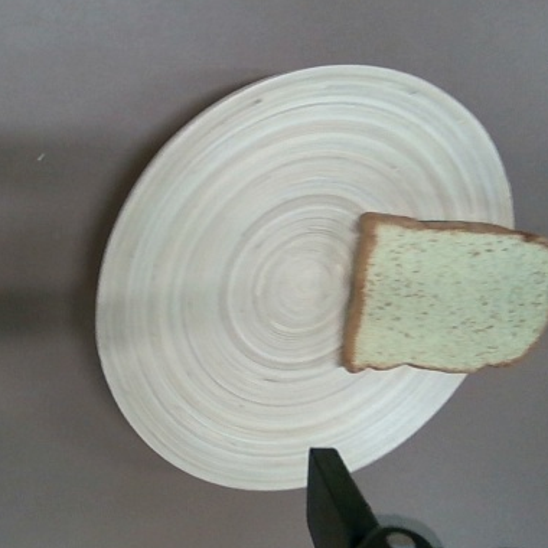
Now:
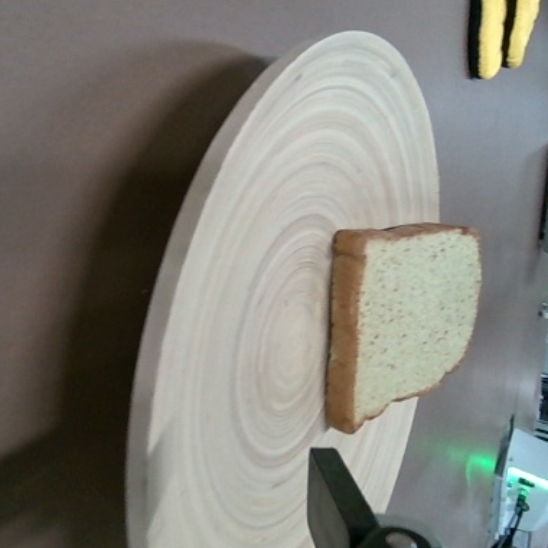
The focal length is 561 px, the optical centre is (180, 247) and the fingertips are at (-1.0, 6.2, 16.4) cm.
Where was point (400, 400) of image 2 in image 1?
[417, 367]
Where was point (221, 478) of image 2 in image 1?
[201, 347]
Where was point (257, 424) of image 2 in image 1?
[251, 329]
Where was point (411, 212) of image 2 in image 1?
[474, 211]
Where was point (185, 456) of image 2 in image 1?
[159, 315]
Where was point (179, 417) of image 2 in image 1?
[153, 290]
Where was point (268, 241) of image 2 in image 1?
[267, 206]
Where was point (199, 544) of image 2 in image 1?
[166, 372]
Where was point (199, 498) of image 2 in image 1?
[173, 347]
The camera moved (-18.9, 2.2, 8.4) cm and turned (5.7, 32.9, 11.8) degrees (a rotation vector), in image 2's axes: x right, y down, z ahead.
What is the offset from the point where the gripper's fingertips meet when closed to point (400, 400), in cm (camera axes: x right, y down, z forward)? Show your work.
Match in image 1: (417, 367)
Lens distortion: small
With the camera's turn undone = (417, 367) rotated by (-5.7, -32.9, -11.8) degrees = (109, 400)
Shift in x = 109 - 400 = -291 px
Pixels from centre = 109 - 180 = -71 px
Depth = (focal length × move right - pixels from centre × move ahead) / shift = (561 × (-18.9) - (-71) × 8.4) / (-291) = (-10602.9 - (-596.4)) / (-291) = -10006.5 / (-291) = 34.4 cm
Right of the camera ≈ 13.6 cm
Down from the camera ≈ 9.5 cm
From the fingertips = (right, down, depth) - fingertips = (13.6, 9.5, 34.4) - (-1.0, 6.2, 16.4) = (14.6, 3.3, 18.0) cm
Between the fingers? no
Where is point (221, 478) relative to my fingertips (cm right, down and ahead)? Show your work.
Match in image 1: (201, 347)
Lens distortion: small
With the camera's turn undone = (201, 347) rotated by (-5.7, -32.9, -11.8) degrees = (-123, 457)
Shift in x = -123 - 221 = -344 px
Pixels from centre = -123 - 180 = -303 px
Depth = (focal length × move right - pixels from centre × move ahead) / shift = (561 × (-18.9) - (-303) × 8.4) / (-344) = (-10602.9 - (-2545.2)) / (-344) = -8057.7 / (-344) = 23.4 cm
Right of the camera = (x - centre x) × depth / focal length = (221 - 180) × 23.4 / 561 = 1.7 cm
Down from the camera = (y - centre y) × depth / focal length = (478 - 247) × 23.4 / 561 = 9.6 cm
From the fingertips = (right, down, depth) - fingertips = (1.7, 9.6, 23.4) - (-1.0, 6.2, 16.4) = (2.7, 3.4, 7.0) cm
Between the fingers? no
